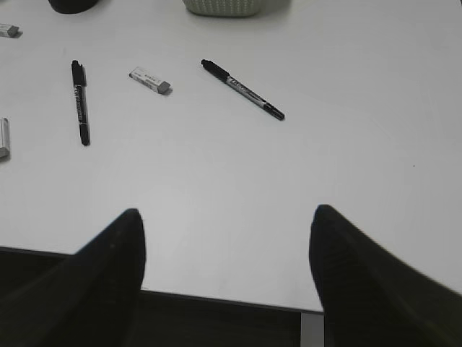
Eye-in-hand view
(1) How far does the arm still need to advance before the fingertips are even with the dark pen @ (77, 69)? Measure in centimeters. Roughly is fine. Reply in plain English.
Solution: The dark pen @ (77, 69) is 38 cm ahead.
(2) Lateral shift needed to align the end effector with the dark pen @ (77, 69)? Measure in centimeters. Roughly is fine. Reply in plain English.
Solution: 19 cm left, approximately.
